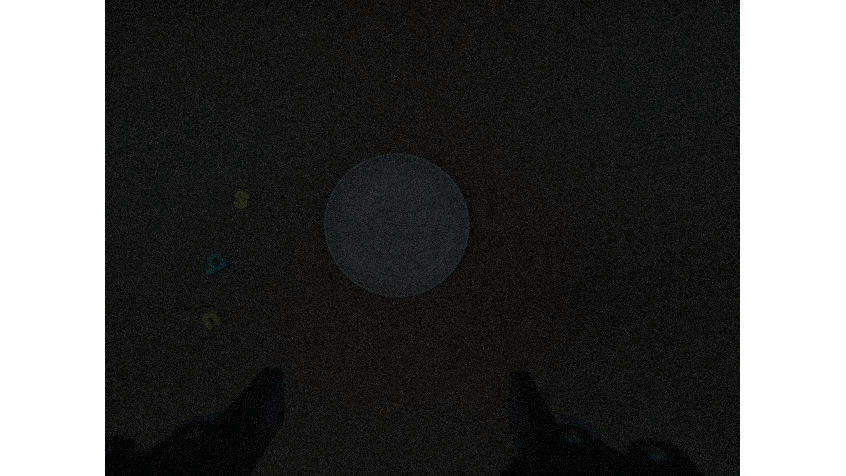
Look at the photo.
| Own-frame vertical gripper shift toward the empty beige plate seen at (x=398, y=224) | up |
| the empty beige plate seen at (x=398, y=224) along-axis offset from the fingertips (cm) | 39 |
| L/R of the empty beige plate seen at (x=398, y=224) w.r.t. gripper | left |
